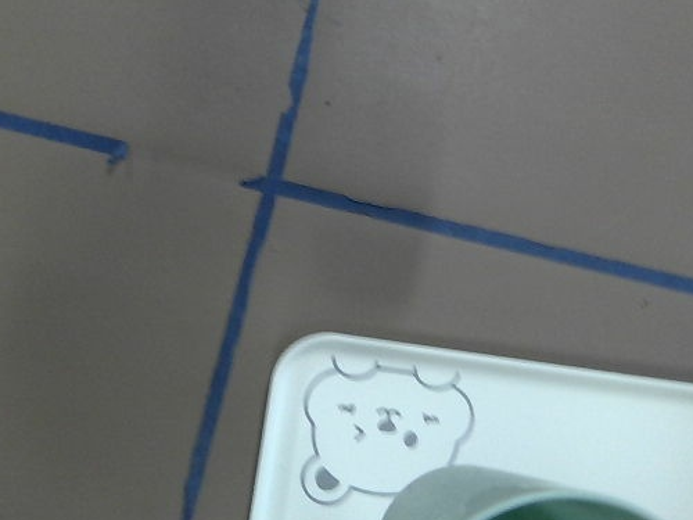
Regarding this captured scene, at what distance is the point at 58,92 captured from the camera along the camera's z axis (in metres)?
0.38

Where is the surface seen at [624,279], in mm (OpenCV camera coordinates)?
(173, 12, 406)

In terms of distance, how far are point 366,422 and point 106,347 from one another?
0.536 ft

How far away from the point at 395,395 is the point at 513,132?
0.18 metres

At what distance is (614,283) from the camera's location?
1.331 ft

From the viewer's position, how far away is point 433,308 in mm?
395

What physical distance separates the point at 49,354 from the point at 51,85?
0.528ft

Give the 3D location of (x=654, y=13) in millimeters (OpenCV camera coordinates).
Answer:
(194, -155, 415)

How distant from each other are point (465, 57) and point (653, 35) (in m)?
0.12

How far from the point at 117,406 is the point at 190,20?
238 mm

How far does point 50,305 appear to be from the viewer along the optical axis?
376mm

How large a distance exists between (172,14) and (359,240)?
17.8cm

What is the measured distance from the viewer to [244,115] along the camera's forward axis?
1.281ft

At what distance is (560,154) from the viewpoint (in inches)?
16.00

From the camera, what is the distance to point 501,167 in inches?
15.86

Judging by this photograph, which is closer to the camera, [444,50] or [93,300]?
[93,300]

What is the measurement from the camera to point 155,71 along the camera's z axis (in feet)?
1.27

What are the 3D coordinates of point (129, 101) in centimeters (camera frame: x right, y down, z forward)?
(-13.1, -9.5, 38.5)

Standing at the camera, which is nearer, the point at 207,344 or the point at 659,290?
the point at 207,344

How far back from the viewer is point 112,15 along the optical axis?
38.6 cm
